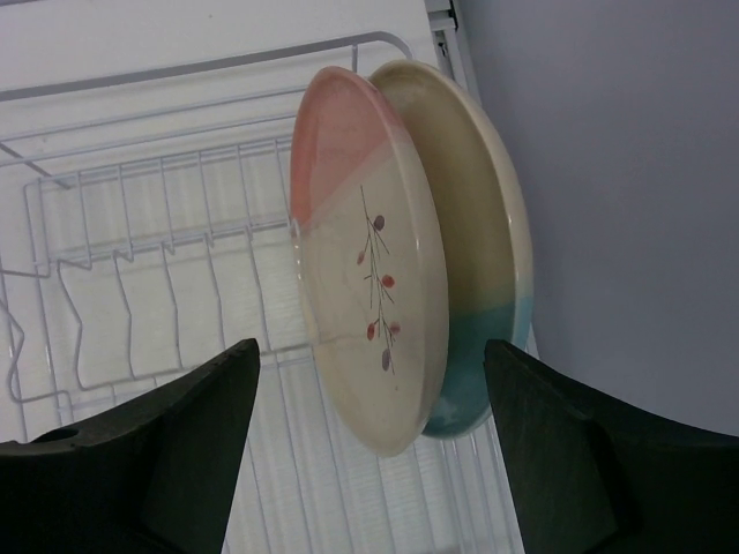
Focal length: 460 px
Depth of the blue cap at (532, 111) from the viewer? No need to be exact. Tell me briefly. There isn't a blue cap in this view.
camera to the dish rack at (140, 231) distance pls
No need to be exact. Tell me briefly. That's 0.36 m.
